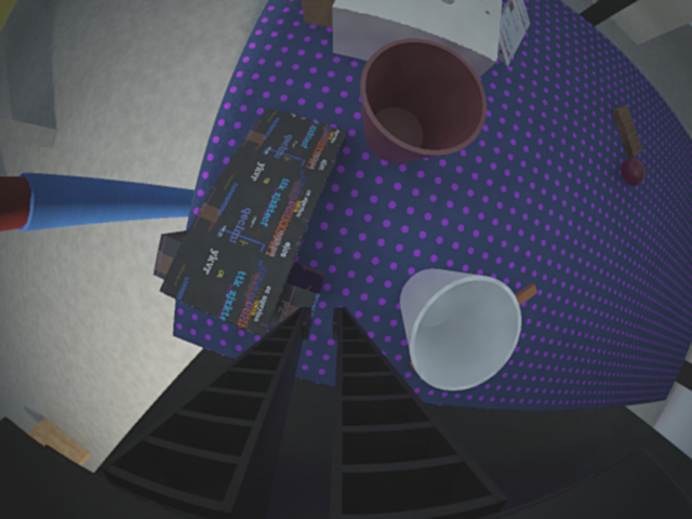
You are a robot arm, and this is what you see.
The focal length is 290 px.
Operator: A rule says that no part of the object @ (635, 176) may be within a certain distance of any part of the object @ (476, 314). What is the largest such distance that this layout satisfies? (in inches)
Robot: 11.6
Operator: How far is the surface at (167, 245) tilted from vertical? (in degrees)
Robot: 90
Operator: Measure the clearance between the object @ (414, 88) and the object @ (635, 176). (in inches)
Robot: 11.7
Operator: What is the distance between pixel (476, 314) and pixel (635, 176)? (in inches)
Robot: 12.2
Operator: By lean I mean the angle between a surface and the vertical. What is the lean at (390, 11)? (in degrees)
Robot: 90
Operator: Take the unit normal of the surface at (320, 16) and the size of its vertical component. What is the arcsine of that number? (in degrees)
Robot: 0
